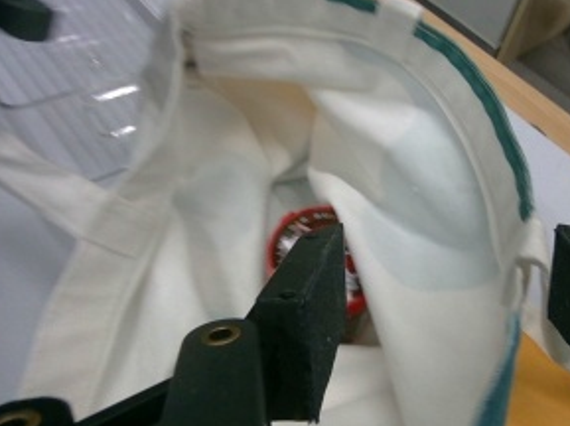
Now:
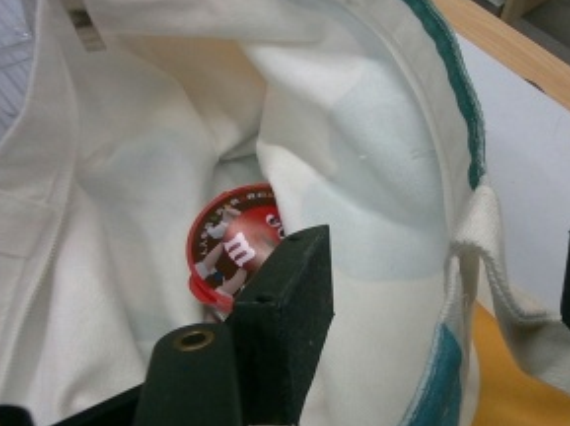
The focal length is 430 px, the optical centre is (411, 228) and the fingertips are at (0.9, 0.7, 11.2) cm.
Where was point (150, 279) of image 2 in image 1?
[219, 282]
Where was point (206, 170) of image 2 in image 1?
[266, 190]
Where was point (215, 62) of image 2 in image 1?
[277, 99]
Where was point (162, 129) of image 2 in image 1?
[232, 154]
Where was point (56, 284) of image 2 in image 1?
[153, 281]
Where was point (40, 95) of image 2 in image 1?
[170, 128]
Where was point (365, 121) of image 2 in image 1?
[419, 160]
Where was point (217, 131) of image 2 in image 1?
[272, 157]
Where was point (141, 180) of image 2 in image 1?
[214, 197]
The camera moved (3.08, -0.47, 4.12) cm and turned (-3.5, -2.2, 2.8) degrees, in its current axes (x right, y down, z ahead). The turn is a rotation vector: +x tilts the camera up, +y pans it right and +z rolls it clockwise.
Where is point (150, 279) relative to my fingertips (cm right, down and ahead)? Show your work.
In image 1: (219, 282)
Lens distortion: small
With the camera's turn undone = (219, 282) rotated by (3.5, 2.2, -2.8) degrees = (242, 264)
Disparity in x = 242 - 150 = 92 px
Pixels from centre = 242 - 411 = -169 px
Depth = (focal length × move right - pixels from centre × move ahead) / disparity = (430 × 3.08 - (-169) × 4.12) / 92 = (1324.4 - (-696.28)) / 92 = 2020.68 / 92 = 22.0 cm
Right of the camera = (x - centre x) × depth / focal length = (150 - 411) × 22.0 / 430 = -13.4 cm
Down from the camera = (y - centre y) × depth / focal length = (279 - 228) × 22.0 / 430 = 2.6 cm
Offset = (right, down, depth) - fingertips = (-13.4, 2.6, 22.0) - (0.9, 0.7, 11.2) = (-14.3, 1.9, 10.8) cm
Between the fingers? no
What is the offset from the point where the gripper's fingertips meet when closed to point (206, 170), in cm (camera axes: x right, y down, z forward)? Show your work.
In image 1: (266, 190)
Lens distortion: small
With the camera's turn undone = (266, 190) rotated by (3.5, 2.2, -2.8) degrees = (281, 171)
Disparity in x = 281 - 206 = 75 px
Pixels from centre = 281 - 411 = -130 px
Depth = (focal length × move right - pixels from centre × move ahead) / disparity = (430 × 3.08 - (-130) × 4.12) / 75 = (1324.4 - (-535.6)) / 75 = 1860 / 75 = 24.8 cm
Right of the camera = (x - centre x) × depth / focal length = (206 - 411) × 24.8 / 430 = -11.8 cm
Down from the camera = (y - centre y) × depth / focal length = (170 - 228) × 24.8 / 430 = -3.3 cm
Offset = (right, down, depth) - fingertips = (-11.8, -3.3, 24.8) - (0.9, 0.7, 11.2) = (-12.7, -4.0, 13.6) cm
Between the fingers? no
